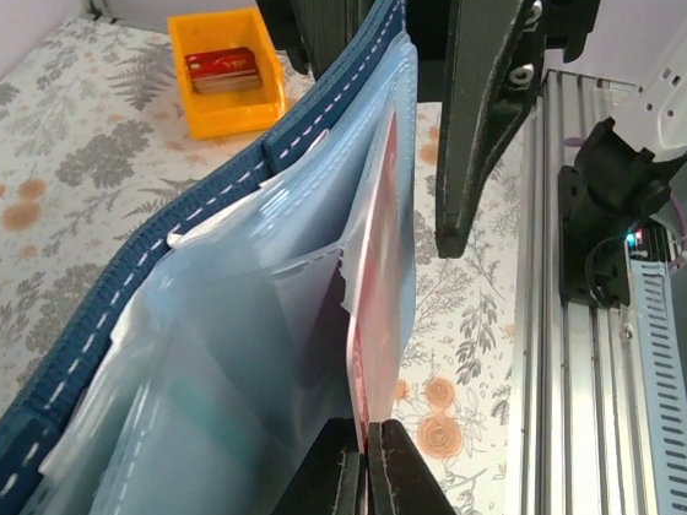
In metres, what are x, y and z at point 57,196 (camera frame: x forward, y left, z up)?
(0.604, 0.324, 0.069)

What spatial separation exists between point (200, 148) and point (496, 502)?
50.6 centimetres

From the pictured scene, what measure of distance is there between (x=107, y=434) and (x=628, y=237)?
2.122 feet

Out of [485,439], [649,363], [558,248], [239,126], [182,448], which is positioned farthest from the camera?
[239,126]

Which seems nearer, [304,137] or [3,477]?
[3,477]

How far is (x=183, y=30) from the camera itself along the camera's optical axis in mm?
692

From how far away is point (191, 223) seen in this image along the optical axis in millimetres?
72

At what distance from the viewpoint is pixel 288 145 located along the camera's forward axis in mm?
78

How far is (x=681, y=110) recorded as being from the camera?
42.6 centimetres

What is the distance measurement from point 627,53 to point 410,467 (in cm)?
84.6

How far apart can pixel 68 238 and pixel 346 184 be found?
566 mm

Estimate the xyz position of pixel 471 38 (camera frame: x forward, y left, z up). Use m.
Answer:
(0.118, -0.029, 0.049)

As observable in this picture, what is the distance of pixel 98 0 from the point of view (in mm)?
855

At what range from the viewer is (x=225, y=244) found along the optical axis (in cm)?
7.5

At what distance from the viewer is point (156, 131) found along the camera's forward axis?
26.51 inches

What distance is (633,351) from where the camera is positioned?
518 millimetres

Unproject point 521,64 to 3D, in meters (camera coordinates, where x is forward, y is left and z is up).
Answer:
(0.153, -0.052, 0.056)

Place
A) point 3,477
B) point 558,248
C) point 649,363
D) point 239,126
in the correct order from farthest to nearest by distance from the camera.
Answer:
point 239,126, point 558,248, point 649,363, point 3,477

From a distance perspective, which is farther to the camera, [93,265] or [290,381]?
[93,265]

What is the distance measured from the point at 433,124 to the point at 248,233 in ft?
2.160

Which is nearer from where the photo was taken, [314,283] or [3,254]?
[314,283]

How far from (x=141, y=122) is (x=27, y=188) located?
0.518 feet

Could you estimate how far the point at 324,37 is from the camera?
12.7cm
